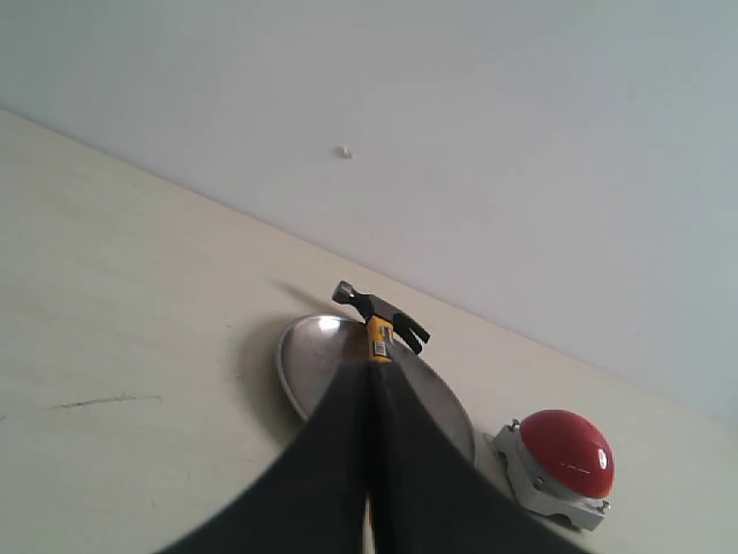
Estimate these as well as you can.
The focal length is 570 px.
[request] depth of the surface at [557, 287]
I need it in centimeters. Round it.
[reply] Roughly 79 centimeters from the viewpoint.
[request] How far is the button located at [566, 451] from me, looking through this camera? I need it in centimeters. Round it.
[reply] I'd say 49 centimeters.
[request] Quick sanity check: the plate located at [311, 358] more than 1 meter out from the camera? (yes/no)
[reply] no
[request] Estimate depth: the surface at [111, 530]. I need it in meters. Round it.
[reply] Close to 0.30 meters.
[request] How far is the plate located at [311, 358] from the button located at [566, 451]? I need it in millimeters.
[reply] About 235 millimeters apart.
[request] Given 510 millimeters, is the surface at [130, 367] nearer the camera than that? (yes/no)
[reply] yes
